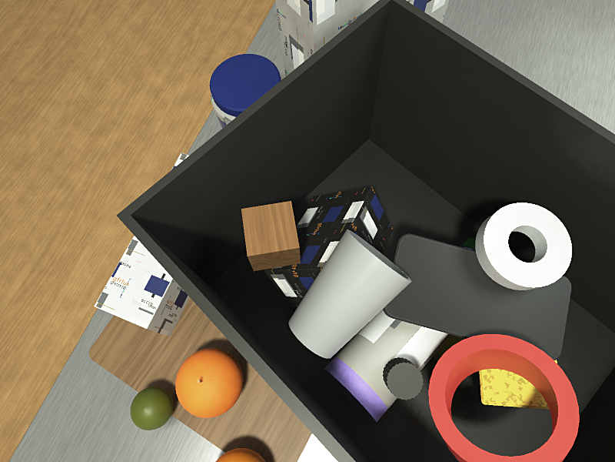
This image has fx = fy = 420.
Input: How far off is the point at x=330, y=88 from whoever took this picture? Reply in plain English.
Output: Looks like 39.3 cm.
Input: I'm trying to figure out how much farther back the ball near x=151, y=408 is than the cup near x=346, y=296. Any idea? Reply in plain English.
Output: Roughly 11.0 cm farther from the camera.
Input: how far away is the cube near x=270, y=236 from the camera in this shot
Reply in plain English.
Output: 35.8 cm.
